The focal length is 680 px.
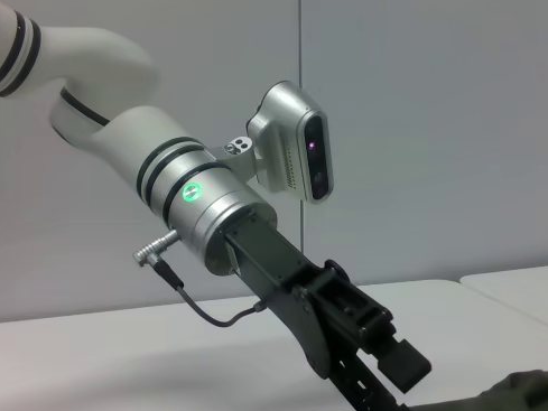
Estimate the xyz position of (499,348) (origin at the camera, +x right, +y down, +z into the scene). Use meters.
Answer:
(0.217, 0.138, 0.656)

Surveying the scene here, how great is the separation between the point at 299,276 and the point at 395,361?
0.075 metres

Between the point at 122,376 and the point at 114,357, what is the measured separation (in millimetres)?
45

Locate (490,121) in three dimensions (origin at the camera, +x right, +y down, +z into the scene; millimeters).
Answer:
(288, -112, 898)

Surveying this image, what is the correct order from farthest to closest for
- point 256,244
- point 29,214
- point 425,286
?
point 425,286
point 29,214
point 256,244

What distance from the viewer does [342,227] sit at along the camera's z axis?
86.5 cm

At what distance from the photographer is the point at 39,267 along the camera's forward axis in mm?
768

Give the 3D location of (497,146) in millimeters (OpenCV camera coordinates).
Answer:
(300, -80, 908)

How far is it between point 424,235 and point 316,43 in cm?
29.3

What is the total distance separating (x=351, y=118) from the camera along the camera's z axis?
0.844 m

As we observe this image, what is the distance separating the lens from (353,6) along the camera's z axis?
0.816 meters

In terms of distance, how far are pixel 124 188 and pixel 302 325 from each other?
16.83 inches

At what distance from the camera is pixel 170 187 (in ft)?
1.550

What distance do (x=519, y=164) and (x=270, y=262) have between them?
61.3 centimetres

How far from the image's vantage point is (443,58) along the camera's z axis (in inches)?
33.90

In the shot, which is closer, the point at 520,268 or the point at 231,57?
the point at 231,57

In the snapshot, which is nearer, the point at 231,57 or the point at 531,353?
the point at 531,353

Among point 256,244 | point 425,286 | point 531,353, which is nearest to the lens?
point 256,244

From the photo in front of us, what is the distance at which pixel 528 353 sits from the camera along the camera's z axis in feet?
2.114

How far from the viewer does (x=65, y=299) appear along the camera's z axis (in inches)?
30.81

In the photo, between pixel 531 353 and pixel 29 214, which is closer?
pixel 531 353

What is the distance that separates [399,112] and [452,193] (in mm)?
136

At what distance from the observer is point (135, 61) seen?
0.518 m
